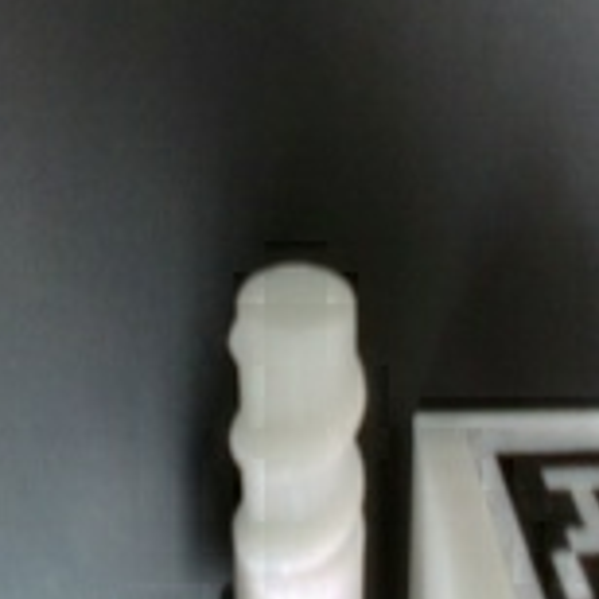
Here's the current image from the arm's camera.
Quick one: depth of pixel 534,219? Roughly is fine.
8 cm
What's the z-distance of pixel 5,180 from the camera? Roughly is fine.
8 cm
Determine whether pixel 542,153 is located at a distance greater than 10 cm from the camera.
no
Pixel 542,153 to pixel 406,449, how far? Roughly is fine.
3 cm
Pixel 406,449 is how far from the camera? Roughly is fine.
9 cm
